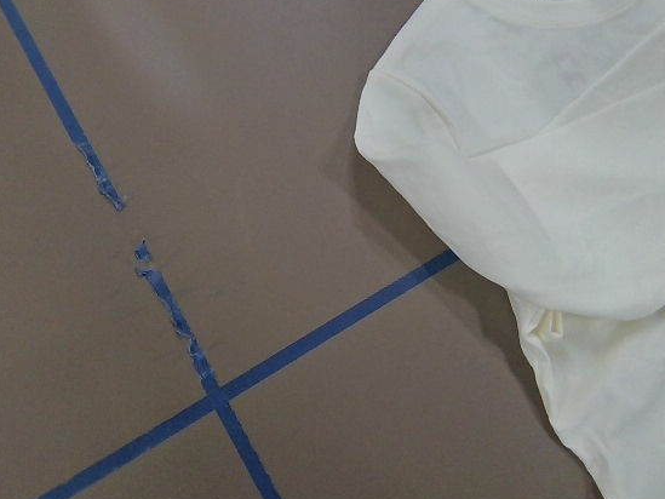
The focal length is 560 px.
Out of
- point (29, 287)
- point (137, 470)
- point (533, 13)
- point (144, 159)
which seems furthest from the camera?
point (533, 13)

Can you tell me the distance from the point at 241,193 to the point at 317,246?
6.6cm

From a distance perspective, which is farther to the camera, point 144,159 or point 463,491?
point 144,159

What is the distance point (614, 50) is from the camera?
1.435ft

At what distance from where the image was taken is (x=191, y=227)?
1.261 feet

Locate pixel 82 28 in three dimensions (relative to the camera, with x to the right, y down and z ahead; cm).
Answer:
(-18.8, -16.6, 41.8)

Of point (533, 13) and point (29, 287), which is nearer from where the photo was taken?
point (29, 287)

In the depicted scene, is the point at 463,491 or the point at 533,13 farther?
the point at 533,13

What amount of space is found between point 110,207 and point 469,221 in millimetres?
245

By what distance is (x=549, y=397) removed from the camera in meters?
0.363

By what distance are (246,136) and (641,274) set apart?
0.288 meters

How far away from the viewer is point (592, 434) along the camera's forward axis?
1.180 feet

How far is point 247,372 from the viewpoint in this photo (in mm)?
362

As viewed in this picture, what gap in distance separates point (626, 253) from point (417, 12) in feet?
0.775

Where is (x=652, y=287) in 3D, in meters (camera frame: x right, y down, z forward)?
(0.214, 0.025, 0.379)

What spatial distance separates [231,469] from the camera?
34.7 centimetres

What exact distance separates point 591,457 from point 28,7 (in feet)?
1.663

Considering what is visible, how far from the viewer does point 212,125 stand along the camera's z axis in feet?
1.326

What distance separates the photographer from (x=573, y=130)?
1.360 feet

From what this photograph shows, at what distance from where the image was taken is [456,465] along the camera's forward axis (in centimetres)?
35.4

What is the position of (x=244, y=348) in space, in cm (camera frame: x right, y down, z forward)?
(-5.7, 6.4, 36.6)

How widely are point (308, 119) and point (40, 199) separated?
0.637ft

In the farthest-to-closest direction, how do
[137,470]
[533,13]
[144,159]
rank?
[533,13] > [144,159] > [137,470]
